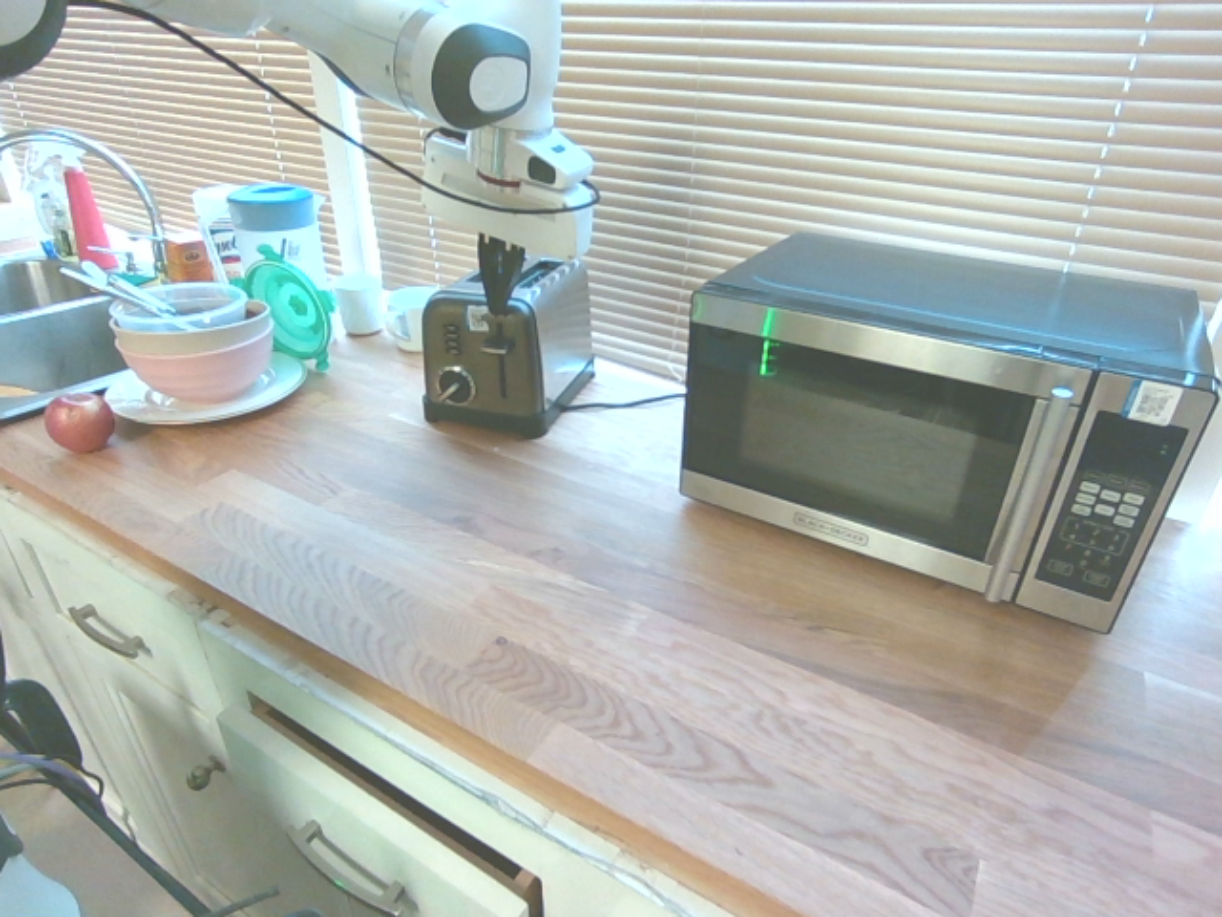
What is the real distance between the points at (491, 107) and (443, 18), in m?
0.07
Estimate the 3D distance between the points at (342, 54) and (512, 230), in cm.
22.3
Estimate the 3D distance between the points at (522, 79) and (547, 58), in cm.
4.8
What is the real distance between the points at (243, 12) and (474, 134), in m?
0.29
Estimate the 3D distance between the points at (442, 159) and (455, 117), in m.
0.16
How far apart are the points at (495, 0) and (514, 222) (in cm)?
21.1
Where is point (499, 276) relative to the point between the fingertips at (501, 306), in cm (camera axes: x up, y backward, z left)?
2.7, 3.6, -0.3
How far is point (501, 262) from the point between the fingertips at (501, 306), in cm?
6.1
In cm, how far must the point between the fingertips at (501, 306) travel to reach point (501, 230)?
10.3
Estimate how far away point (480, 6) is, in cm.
63.0
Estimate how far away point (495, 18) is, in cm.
63.8
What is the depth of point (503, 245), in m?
0.83
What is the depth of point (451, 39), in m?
0.61
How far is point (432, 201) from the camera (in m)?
0.83
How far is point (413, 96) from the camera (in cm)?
64.6
